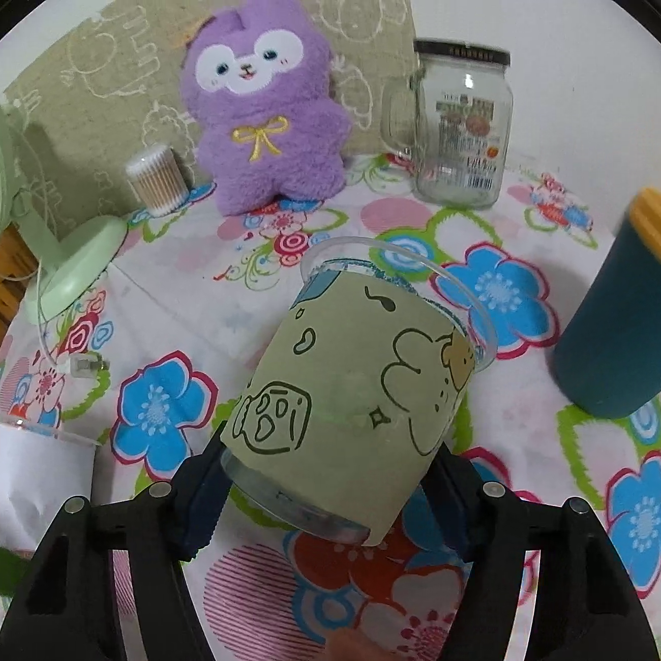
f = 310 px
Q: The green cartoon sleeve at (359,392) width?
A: About 5.5 centimeters.
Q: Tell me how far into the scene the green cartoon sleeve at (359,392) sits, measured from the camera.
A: About 7.0 centimeters.
